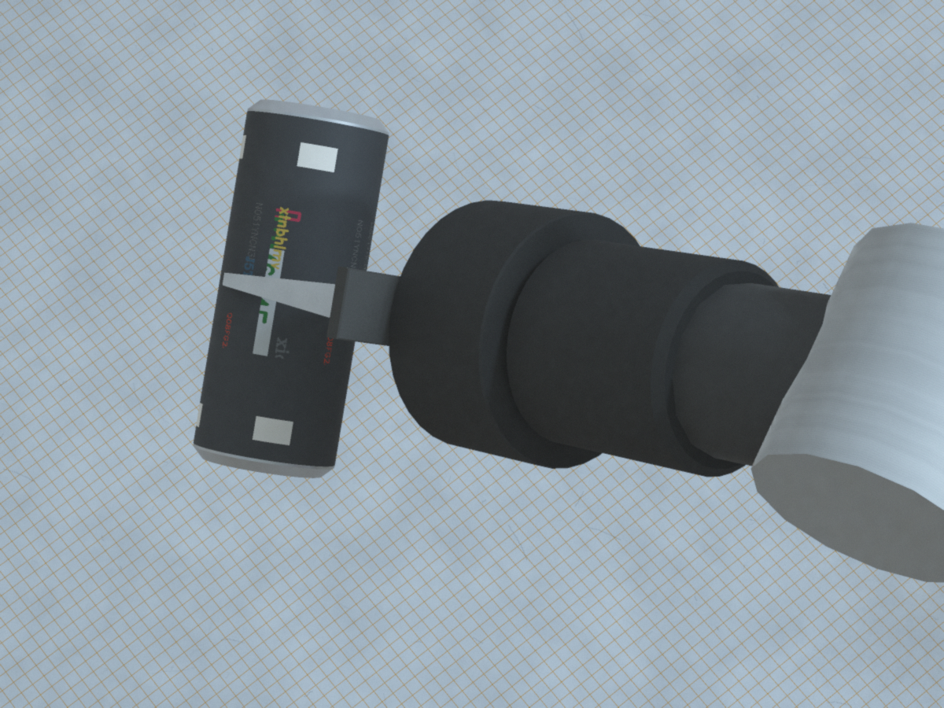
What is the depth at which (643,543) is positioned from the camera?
6.000 feet

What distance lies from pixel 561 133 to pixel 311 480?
35.7 centimetres

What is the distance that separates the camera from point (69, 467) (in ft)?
6.112

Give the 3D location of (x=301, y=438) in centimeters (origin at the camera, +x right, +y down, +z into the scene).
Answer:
(-6.2, 3.1, 87.3)

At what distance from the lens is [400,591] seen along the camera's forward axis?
1818 millimetres

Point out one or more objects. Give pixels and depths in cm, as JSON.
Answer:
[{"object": "can", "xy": [286, 235], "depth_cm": 86.7}]

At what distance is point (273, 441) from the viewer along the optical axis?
0.870m

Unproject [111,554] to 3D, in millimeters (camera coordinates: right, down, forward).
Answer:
(-274, 152, 1835)

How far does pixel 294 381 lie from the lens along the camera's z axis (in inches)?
34.26

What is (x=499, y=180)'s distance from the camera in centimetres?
195.1

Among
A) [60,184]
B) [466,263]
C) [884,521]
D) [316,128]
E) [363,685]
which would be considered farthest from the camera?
[60,184]

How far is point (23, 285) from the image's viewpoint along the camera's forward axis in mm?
1924

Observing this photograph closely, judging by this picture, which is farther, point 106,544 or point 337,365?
point 106,544

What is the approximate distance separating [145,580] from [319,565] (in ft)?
0.435

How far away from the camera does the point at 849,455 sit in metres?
0.647

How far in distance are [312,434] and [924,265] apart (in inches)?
11.09

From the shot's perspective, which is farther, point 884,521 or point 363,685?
point 363,685
